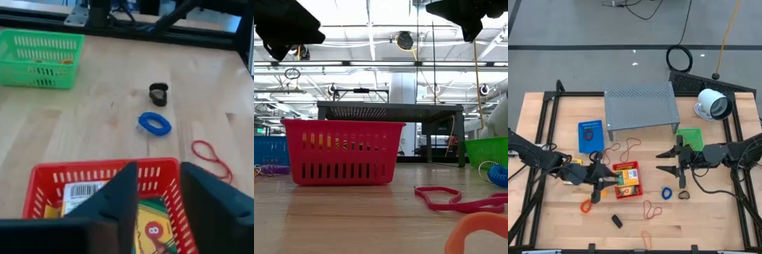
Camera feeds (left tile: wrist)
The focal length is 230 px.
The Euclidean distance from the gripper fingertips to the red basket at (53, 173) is 161 mm.
